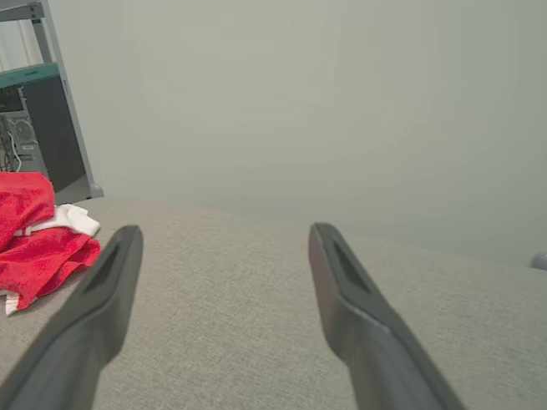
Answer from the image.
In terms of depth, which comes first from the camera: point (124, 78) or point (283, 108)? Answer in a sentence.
I'd say point (283, 108).
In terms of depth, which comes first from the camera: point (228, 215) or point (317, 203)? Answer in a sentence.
I'd say point (228, 215).
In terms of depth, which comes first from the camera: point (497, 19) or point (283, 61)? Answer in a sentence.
I'd say point (497, 19).
